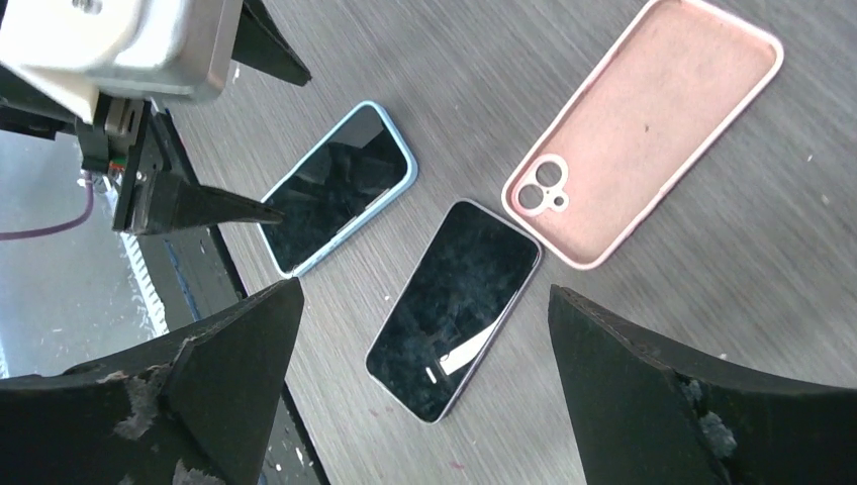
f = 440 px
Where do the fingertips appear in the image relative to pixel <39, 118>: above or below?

Below.

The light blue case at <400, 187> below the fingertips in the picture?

Nope.

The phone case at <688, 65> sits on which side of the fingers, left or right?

right

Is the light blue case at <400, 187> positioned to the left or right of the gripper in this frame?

left

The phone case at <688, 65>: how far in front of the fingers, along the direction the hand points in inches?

5.7

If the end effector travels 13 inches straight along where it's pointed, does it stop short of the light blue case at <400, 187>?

Nope.

